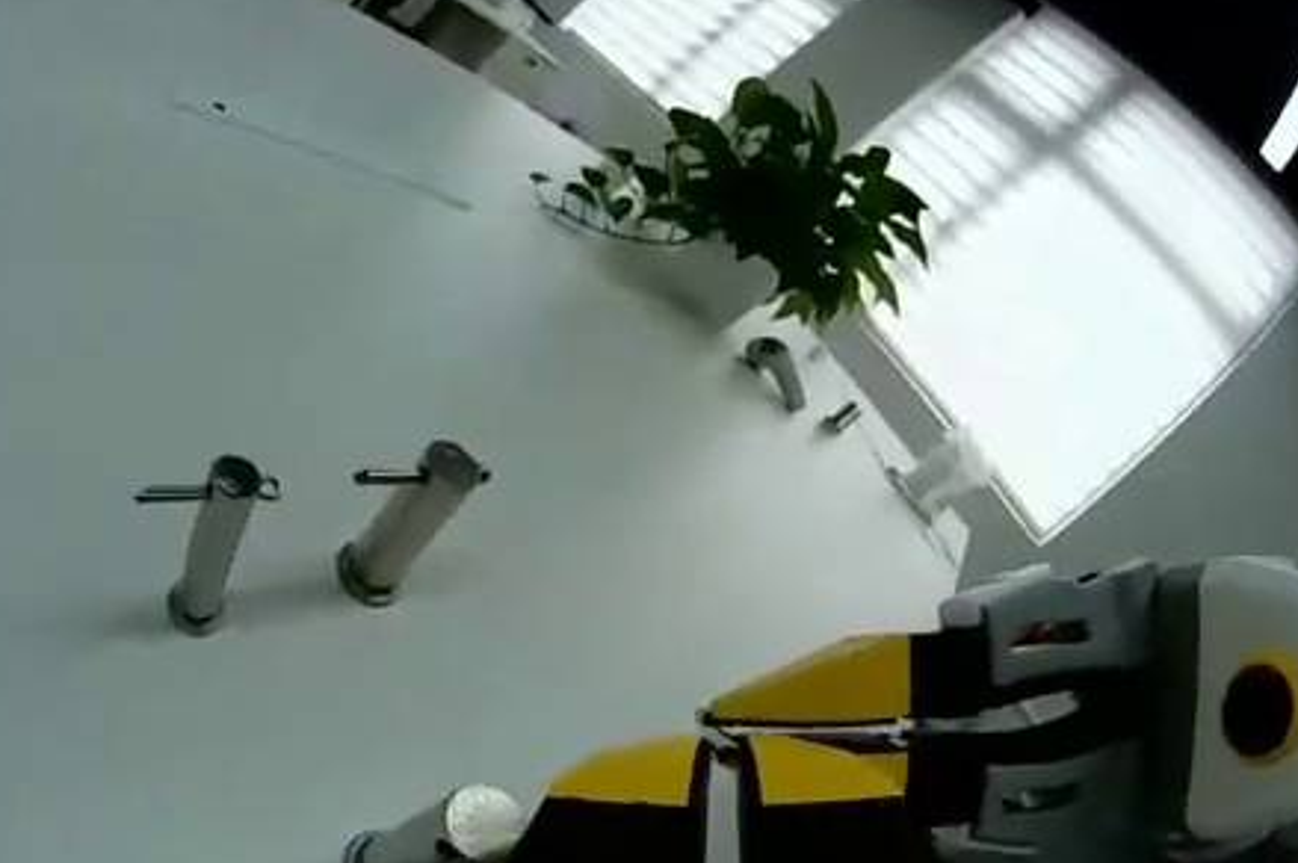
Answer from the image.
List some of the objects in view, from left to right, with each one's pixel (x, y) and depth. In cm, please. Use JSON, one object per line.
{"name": "silver metal cylinder", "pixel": [235, 486], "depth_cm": 10.9}
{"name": "silver metal cylinder", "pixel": [374, 568], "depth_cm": 18.4}
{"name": "green potted plant", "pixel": [820, 226], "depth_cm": 75.0}

